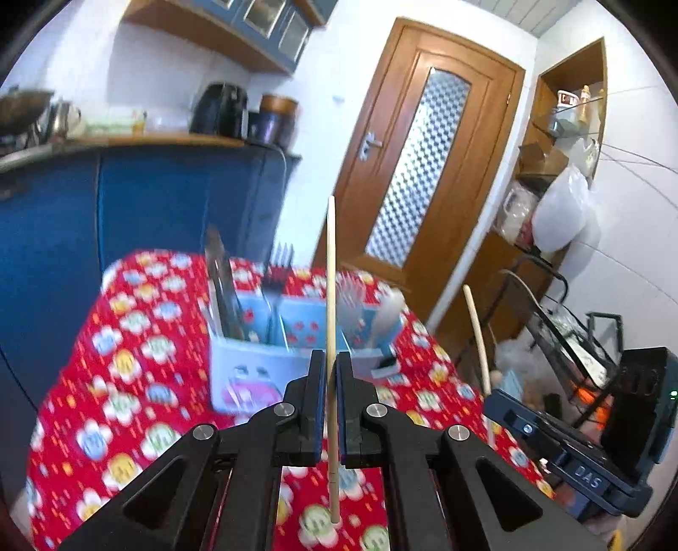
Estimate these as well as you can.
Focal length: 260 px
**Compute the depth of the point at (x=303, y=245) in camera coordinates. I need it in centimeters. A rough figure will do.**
169cm.

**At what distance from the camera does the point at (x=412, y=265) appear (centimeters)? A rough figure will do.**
158cm.

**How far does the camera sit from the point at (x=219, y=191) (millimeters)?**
914mm.

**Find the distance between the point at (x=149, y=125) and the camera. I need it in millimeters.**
722mm.

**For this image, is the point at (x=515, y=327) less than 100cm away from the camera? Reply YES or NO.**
YES.

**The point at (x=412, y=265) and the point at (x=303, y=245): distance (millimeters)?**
710mm.

